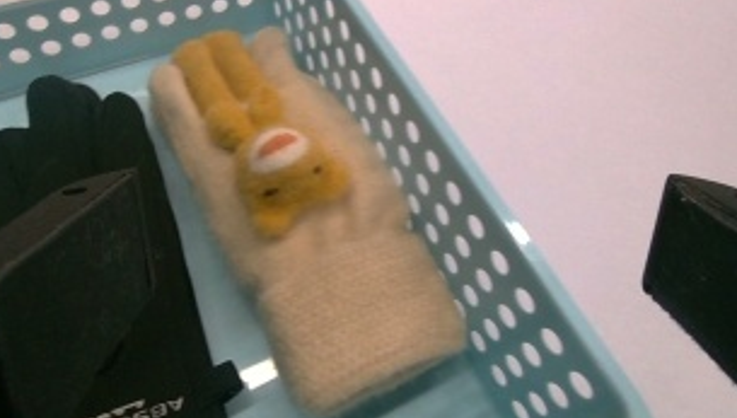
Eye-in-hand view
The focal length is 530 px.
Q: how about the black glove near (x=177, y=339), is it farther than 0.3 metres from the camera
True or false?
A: false
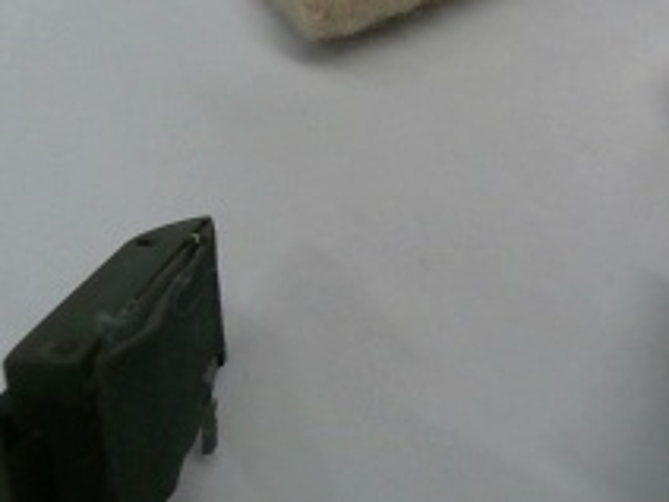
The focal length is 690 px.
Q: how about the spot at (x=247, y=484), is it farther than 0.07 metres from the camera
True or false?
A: true
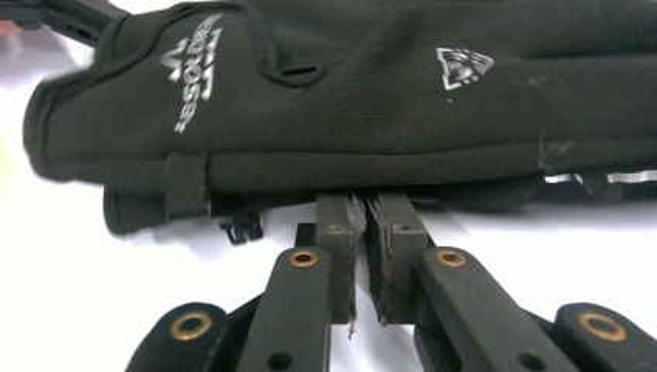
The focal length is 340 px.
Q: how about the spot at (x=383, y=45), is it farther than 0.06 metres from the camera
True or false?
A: true
